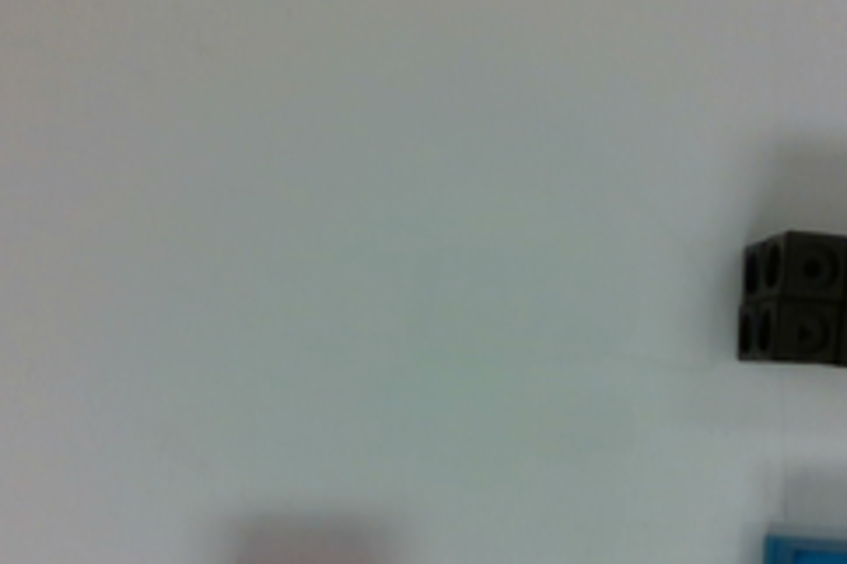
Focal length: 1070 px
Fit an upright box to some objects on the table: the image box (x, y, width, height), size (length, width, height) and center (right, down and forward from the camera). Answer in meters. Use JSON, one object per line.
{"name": "black cube block", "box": [746, 231, 101, 70], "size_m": [0.021, 0.020, 0.038], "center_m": [0.118, -0.003, 0.349]}
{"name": "black cube block", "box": [742, 301, 98, 63], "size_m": [0.024, 0.018, 0.037], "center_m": [0.115, 0.017, 0.348]}
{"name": "black cube block", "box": [738, 305, 22, 56], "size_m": [0.016, 0.005, 0.016], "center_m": [0.109, 0.017, 0.359]}

